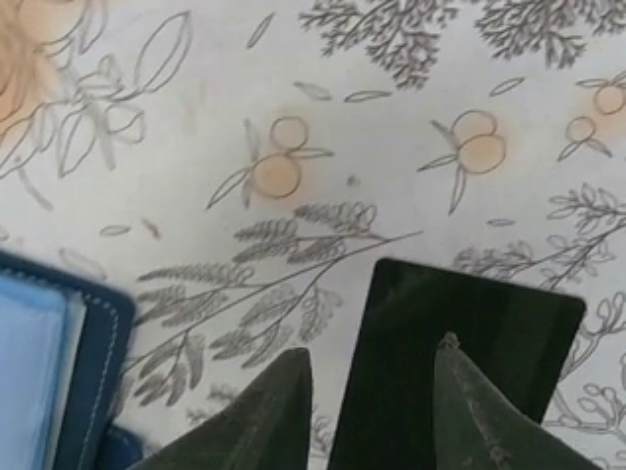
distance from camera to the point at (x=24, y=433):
21.0 centimeters
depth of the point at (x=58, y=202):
19.2 centimeters
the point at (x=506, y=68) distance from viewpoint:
16.6 centimeters
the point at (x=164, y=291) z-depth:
19.9 centimeters
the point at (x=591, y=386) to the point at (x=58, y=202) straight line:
14.2 centimeters
